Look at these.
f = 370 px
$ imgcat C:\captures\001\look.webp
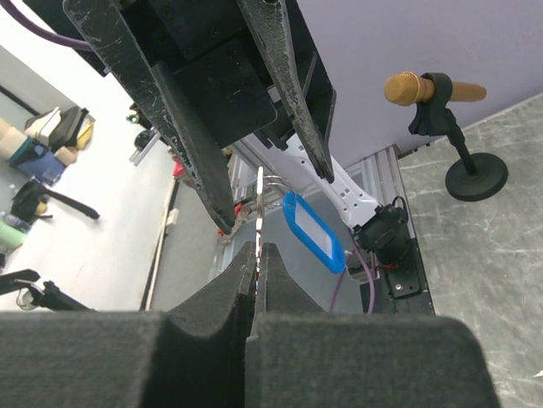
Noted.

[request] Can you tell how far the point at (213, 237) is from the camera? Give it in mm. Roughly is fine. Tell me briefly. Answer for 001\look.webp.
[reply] About 2571 mm.
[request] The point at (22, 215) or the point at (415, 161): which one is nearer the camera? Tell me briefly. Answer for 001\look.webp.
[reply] The point at (415, 161), it seems.
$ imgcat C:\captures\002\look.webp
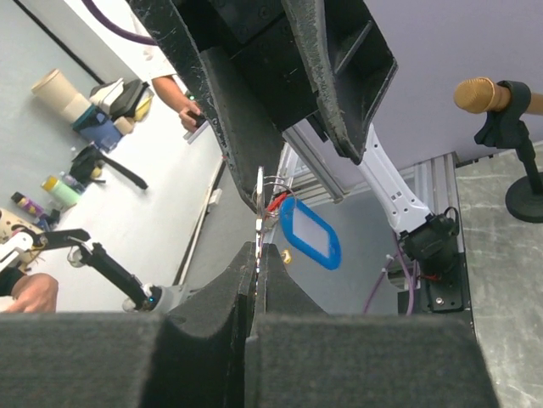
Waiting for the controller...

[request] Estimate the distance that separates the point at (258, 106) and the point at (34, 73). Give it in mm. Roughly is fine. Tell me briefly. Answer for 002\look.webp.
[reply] Straight line: 3088 mm.
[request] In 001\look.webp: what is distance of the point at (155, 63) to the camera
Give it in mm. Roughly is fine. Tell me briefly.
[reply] Depth: 166 mm.
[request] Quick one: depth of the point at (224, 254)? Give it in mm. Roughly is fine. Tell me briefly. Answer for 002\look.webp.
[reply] Looks like 2572 mm.
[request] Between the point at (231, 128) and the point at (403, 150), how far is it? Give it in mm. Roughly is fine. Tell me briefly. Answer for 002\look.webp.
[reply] About 812 mm.
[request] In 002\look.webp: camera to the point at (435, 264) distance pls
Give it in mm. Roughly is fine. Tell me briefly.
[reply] 656 mm.
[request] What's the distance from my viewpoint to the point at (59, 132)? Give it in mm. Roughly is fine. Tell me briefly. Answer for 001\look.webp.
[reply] About 2777 mm.
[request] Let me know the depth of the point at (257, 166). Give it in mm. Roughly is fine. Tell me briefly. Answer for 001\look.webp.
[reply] Around 956 mm.
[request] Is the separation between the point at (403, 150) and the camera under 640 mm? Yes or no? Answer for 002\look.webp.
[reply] No
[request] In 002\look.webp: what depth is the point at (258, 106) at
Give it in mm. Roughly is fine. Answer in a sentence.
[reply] That's 195 mm.
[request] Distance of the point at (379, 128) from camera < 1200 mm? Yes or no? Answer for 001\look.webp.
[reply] Yes
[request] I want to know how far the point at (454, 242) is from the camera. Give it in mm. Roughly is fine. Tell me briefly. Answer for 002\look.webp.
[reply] Maybe 662 mm.
